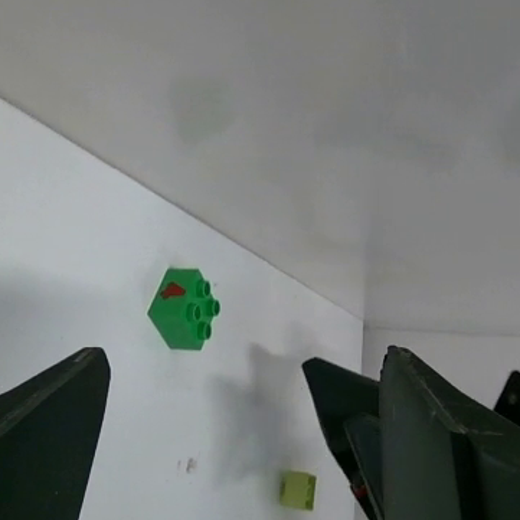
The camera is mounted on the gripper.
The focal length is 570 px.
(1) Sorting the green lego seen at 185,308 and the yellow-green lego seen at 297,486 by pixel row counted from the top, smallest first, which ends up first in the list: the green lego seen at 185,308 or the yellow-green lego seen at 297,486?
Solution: the green lego
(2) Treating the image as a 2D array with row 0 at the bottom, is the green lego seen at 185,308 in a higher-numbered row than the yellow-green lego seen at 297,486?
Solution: yes
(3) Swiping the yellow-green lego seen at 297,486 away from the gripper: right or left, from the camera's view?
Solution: right
